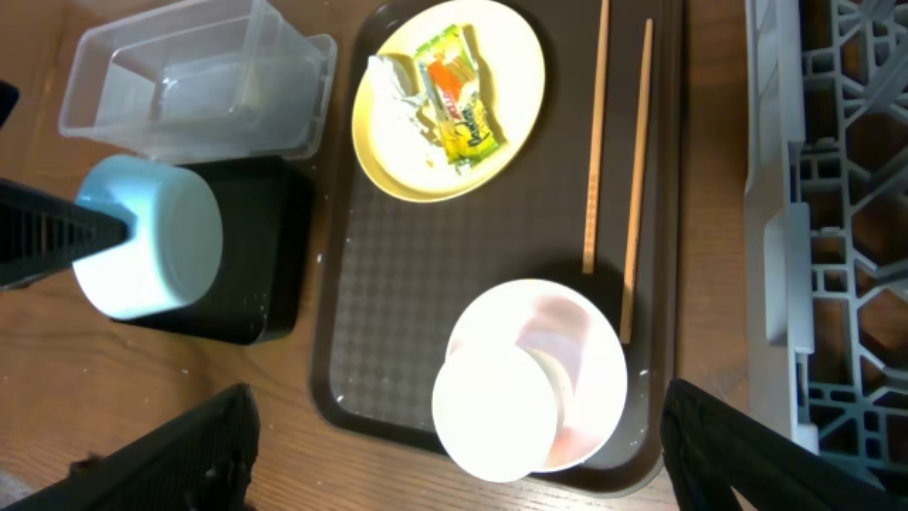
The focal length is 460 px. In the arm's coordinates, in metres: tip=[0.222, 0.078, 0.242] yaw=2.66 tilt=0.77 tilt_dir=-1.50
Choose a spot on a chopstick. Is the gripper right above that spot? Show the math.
Chopstick: pixel (647, 36)
Going straight down, the gripper lands at: (609, 376)
Gap right in the picture ≈ 0.037 m
Gap up in the picture ≈ 0.242 m
Picture right, in the arm's axes = (cos(yaw), sin(yaw)) = (cos(2.66), sin(2.66)) = (-0.886, 0.463)
Picture up, in the arm's axes = (-sin(yaw), cos(yaw)) = (-0.463, -0.886)
Move = gap right * picture right + gap up * picture up = 0.037 * (-0.886, 0.463) + 0.242 * (-0.463, -0.886) = (-0.145, -0.197) m
Target = tip + move = (0.222, 0.078) + (-0.145, -0.197) = (0.077, -0.119) m
Length of the move = sqrt((-0.145)^2 + (-0.197)^2) = 0.245 m
Lined up (within 0.02 m)? 0.245 >= 0.02, so no
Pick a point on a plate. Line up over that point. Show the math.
Plate: pixel (502, 41)
Going straight down, the gripper lands at: (609, 376)
Gap right in the picture ≈ -0.074 m
Gap up in the picture ≈ 0.268 m
Picture right, in the arm's axes = (cos(yaw), sin(yaw)) = (cos(2.66), sin(2.66)) = (-0.886, 0.463)
Picture up, in the arm's axes = (-sin(yaw), cos(yaw)) = (-0.463, -0.886)
Move = gap right * picture right + gap up * picture up = -0.074 * (-0.886, 0.463) + 0.268 * (-0.463, -0.886) = (-0.059, -0.272) m
Target = tip + move = (0.222, 0.078) + (-0.059, -0.272) = (0.163, -0.194) m
Length of the move = sqrt((-0.059)^2 + (-0.272)^2) = 0.278 m
Lined up to begin with (within 0.02 m)? 0.278 >= 0.02, so no
